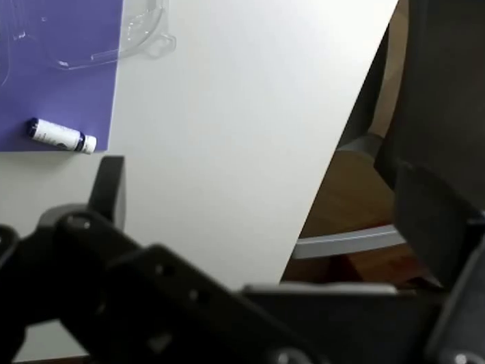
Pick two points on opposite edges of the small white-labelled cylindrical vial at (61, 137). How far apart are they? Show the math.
Real size: about 8.0 cm
Edge pixels: (27, 127), (95, 147)
Size in pixels = sqrt((95 - 27)^2 + (147 - 127)^2) = 71 px
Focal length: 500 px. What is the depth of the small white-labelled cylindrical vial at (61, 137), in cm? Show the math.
Distance = focal length * real size / size in pixels = 500 * 8.0 / 71 = 56.3 cm
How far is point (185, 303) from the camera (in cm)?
8.4
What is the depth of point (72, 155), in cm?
61.3
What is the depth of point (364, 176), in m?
2.074
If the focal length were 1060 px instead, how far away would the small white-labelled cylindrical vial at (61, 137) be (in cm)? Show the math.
Distance = focal length * real size / size in pixels = 1060 * 8.0 / 71 = 119.4 cm
